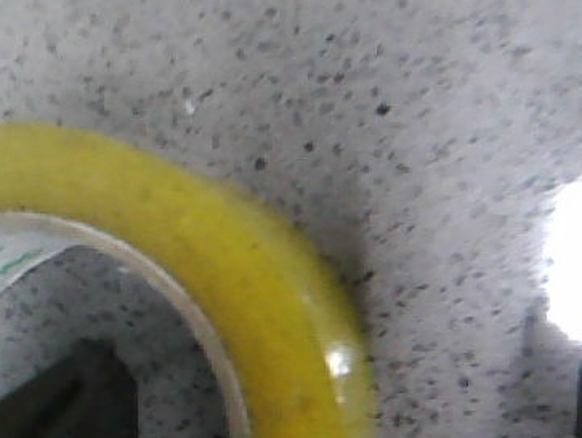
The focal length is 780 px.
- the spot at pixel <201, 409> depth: 17.3 centimeters
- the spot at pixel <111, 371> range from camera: 10.9 centimeters
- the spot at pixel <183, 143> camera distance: 17.8 centimeters
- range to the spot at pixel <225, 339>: 12.3 centimeters
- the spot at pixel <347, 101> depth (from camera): 17.1 centimeters
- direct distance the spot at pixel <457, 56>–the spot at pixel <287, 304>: 7.5 centimeters
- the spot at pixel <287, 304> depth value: 12.3 centimeters
